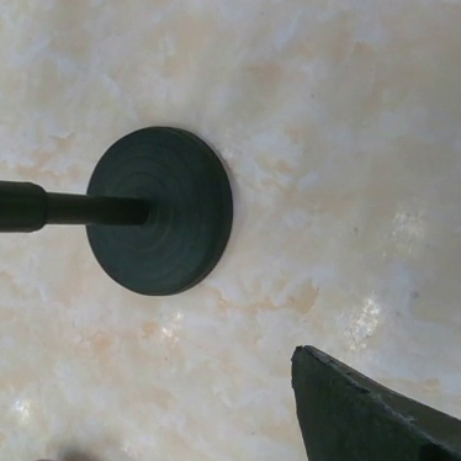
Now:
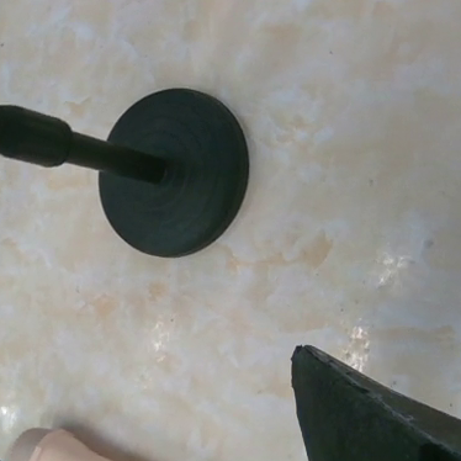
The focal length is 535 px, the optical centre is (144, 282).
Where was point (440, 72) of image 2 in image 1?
[423, 120]
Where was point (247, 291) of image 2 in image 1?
[237, 334]
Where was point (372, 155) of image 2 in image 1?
[357, 204]
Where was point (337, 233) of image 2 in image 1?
[323, 281]
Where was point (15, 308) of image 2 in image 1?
[15, 339]
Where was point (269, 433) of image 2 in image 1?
out of view
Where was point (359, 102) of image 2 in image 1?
[342, 148]
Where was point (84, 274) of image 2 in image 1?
[79, 309]
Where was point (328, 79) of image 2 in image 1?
[310, 123]
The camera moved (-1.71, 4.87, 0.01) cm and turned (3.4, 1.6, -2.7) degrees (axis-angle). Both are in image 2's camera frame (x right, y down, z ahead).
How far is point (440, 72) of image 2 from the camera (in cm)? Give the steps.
Same point in image 1: (423, 120)
Lens distortion: small
Corrected for the turn = (423, 120) rotated by (-3.4, -1.6, 2.7) degrees = (407, 169)
Shift in y = 169 - 72 = 97 px
Pixels from centre = 169 - 282 = -113 px
Depth = (focal length · move down - pixels from centre · move ahead) / shift = (535 · 4.87 - (-113) · 0.01) / 97 = (2605.45 - (-1.13)) / 97 = 2606.58 / 97 = 26.9 cm
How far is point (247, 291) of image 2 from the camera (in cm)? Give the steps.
Same point in image 1: (237, 334)
Lens distortion: small
Corrected for the turn = (237, 334) rotated by (-3.4, -1.6, 2.7) degrees = (219, 370)
Shift in y = 370 - 291 = 79 px
Pixels from centre = 370 - 282 = 88 px
Depth = (focal length · move down - pixels from centre · move ahead) / shift = (535 · 4.87 - 88 · 0.01) / 79 = (2605.45 - 0.88) / 79 = 2604.57 / 79 = 33.0 cm
